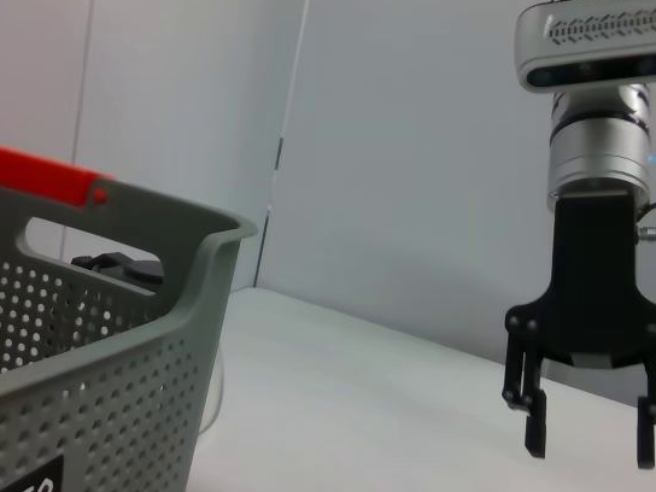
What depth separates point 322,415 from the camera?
0.648 meters

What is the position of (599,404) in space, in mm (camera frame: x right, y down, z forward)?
(303, 177, 834)

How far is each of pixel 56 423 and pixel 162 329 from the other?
61mm

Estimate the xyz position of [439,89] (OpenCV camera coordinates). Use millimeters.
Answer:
(135, -190, 901)

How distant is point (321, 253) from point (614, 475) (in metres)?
0.457

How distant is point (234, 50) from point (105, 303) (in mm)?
433

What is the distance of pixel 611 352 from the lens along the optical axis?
39.2 centimetres

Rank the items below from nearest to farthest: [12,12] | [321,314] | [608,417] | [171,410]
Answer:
[171,410]
[12,12]
[608,417]
[321,314]

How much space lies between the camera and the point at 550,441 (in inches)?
27.48

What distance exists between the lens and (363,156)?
3.092ft

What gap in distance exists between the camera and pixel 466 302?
92.7 centimetres

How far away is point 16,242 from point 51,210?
3.6 cm

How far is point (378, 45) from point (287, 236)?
0.274 meters

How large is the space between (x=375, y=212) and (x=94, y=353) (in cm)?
69.4

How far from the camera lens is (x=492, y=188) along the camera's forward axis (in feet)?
2.947

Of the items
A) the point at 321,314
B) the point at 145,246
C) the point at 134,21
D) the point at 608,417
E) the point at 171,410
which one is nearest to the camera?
the point at 171,410

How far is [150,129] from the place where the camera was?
2.325ft

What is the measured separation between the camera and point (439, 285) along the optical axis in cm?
93.5

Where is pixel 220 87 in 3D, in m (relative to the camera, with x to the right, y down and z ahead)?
(-0.118, -0.174, 0.804)

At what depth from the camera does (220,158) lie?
84.4 cm

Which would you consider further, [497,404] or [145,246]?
[497,404]

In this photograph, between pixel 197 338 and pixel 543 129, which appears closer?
pixel 197 338

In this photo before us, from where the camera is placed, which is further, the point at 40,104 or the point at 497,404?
the point at 497,404
